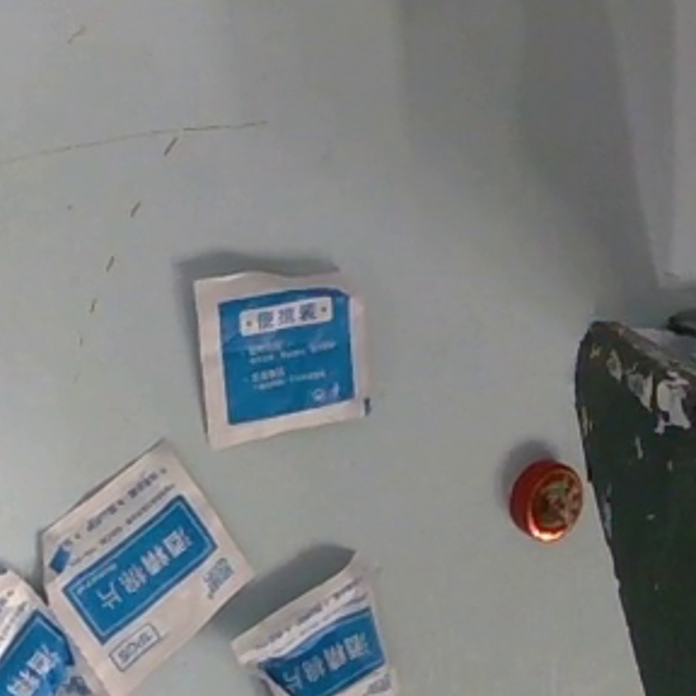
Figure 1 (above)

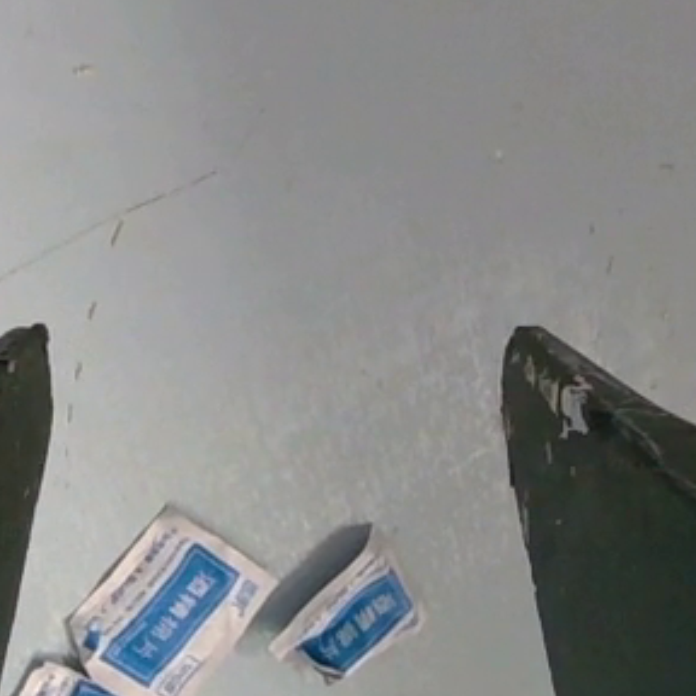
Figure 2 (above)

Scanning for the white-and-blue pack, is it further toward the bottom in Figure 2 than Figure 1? yes
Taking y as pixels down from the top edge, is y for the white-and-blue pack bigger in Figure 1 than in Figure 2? no
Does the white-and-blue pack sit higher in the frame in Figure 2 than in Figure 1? no
